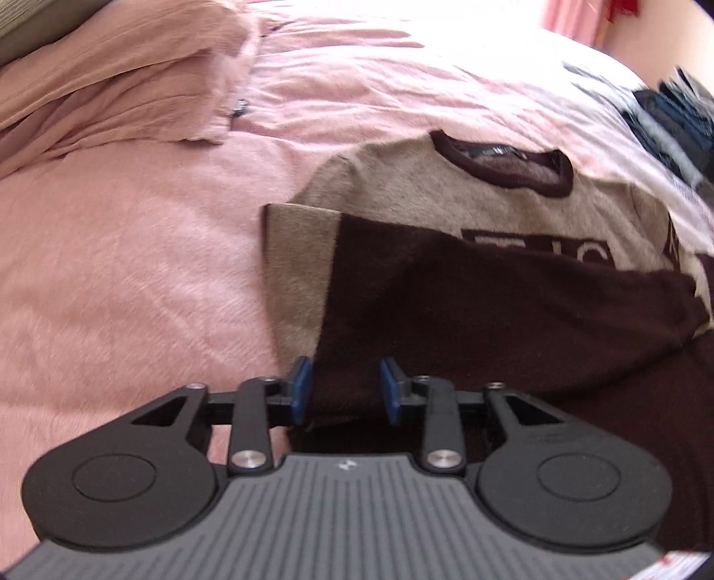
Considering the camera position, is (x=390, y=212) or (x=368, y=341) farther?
(x=390, y=212)

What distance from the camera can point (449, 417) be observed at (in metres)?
0.078

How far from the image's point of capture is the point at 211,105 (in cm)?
28.9

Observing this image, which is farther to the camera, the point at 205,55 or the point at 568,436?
the point at 205,55

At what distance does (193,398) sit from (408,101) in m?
0.397

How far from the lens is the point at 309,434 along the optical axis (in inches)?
6.01

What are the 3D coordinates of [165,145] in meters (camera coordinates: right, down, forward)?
(-0.188, -0.149, 0.281)

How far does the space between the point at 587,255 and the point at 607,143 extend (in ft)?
0.973

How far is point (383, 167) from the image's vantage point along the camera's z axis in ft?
0.838

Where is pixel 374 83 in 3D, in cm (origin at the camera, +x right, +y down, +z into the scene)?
(3.2, -26.8, 37.2)

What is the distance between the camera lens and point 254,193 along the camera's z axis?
0.254 metres

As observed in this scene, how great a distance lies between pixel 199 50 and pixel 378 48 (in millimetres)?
332

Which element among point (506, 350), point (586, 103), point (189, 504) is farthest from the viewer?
point (586, 103)

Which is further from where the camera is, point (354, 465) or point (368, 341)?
point (368, 341)

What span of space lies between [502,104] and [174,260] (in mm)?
460

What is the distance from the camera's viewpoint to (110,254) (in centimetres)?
20.4

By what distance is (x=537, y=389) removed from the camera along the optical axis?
15.2cm

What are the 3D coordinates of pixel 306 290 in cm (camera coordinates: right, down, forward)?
(-2.5, 0.0, 19.8)

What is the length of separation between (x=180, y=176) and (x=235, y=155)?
0.055 metres

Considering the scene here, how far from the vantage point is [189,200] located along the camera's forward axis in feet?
0.791

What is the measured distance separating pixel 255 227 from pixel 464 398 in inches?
7.67

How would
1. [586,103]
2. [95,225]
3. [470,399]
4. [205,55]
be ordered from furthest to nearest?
[586,103] → [205,55] → [95,225] → [470,399]

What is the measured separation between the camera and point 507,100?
402mm
